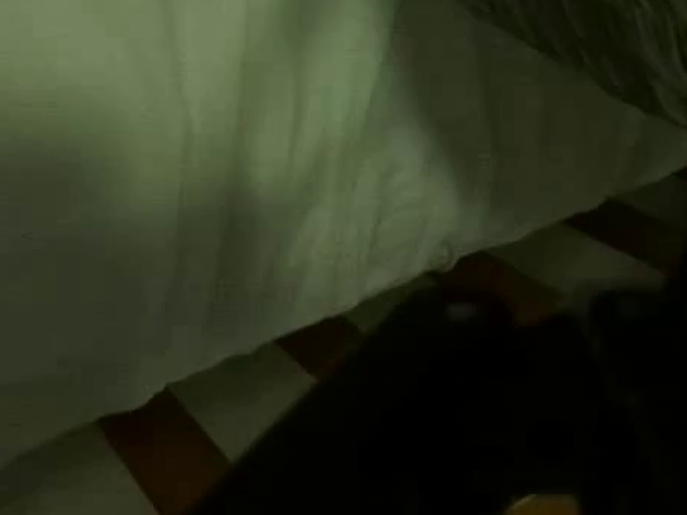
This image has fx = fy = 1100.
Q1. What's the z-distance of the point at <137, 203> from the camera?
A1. 490 millimeters

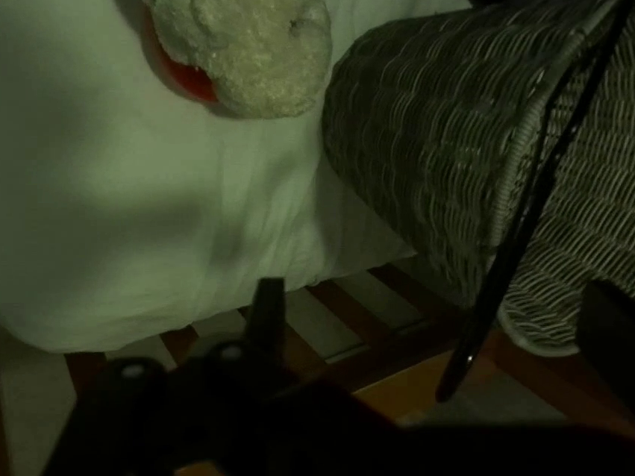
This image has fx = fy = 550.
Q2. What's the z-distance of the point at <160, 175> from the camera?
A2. 504 millimeters

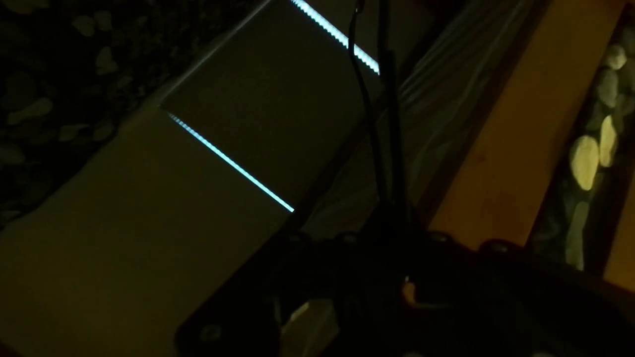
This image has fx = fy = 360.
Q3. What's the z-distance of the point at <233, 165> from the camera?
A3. 1284 millimeters

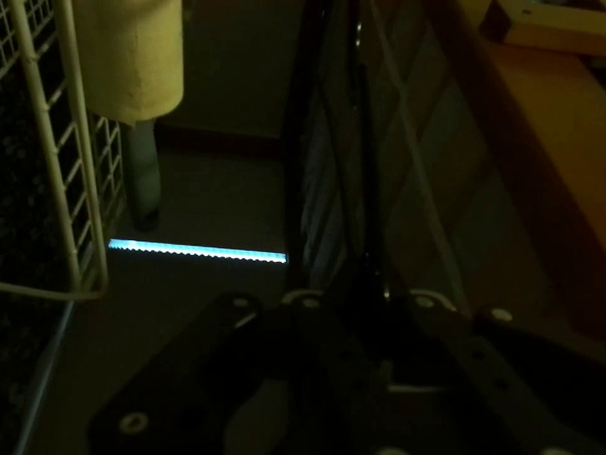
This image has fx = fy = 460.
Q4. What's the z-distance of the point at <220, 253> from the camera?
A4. 1400 millimeters

